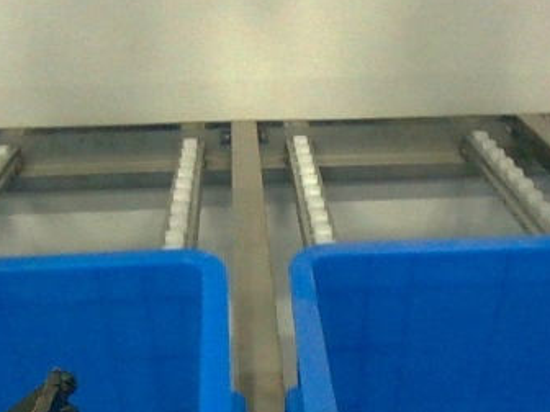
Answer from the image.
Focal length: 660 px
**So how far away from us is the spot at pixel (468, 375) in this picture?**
46.7 cm.

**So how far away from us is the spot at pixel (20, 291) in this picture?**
40.9 cm.

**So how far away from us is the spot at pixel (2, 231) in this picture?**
105.9 cm.

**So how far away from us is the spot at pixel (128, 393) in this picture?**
45.2 cm.

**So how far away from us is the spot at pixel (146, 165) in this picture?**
103.2 cm.

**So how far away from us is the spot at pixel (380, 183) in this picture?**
107.6 cm.

